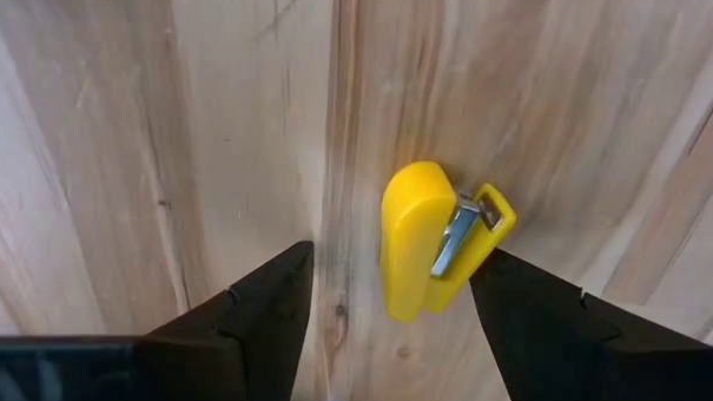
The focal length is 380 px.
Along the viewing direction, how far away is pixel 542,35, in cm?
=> It's 8.2 cm away.
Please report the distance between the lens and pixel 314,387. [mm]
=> That's 137 mm.
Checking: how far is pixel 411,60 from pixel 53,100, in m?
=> Somewhere around 0.080 m.
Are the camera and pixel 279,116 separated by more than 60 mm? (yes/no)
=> Yes.
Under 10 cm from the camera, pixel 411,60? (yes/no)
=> Yes.
